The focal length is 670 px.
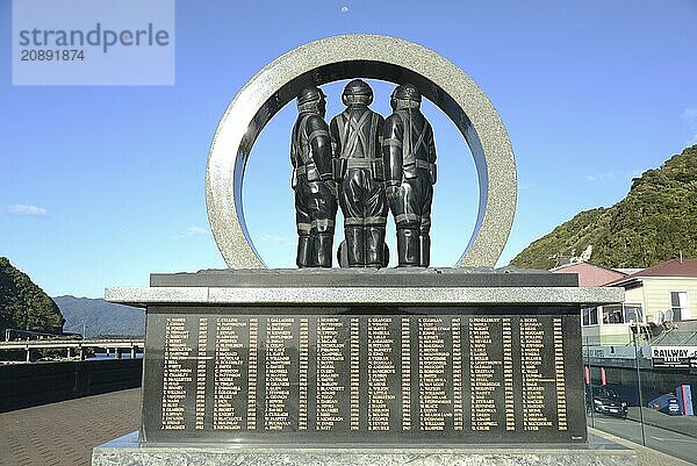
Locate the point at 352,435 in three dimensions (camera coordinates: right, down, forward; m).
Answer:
(0.04, 1.91, 6.32)

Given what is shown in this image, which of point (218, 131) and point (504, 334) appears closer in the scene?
point (504, 334)

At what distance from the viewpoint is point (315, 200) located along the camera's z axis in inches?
296

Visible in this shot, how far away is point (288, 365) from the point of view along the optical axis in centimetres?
648

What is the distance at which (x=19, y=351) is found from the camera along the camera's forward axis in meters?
62.0

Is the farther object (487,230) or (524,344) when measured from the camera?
(487,230)

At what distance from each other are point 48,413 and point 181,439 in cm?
1170

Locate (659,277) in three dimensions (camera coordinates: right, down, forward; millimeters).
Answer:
(13070, 1857, 28188)

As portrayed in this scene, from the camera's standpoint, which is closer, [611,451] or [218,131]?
[611,451]

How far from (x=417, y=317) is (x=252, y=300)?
1606 millimetres

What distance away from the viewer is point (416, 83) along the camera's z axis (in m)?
8.46

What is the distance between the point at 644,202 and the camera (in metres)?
60.3

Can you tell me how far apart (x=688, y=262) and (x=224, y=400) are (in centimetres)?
2912

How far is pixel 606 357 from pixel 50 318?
7937cm

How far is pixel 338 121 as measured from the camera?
7824 millimetres

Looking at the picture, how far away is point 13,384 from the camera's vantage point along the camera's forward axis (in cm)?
1683

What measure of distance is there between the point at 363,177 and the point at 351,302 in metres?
1.75

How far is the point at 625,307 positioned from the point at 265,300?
24494 mm

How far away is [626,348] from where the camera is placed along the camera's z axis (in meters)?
11.0

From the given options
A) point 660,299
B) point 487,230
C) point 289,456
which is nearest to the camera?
point 289,456

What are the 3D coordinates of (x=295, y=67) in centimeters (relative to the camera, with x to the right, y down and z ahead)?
(-65, -202, 822)

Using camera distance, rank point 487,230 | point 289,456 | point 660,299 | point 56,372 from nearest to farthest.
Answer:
point 289,456, point 487,230, point 56,372, point 660,299

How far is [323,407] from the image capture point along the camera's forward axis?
6395mm
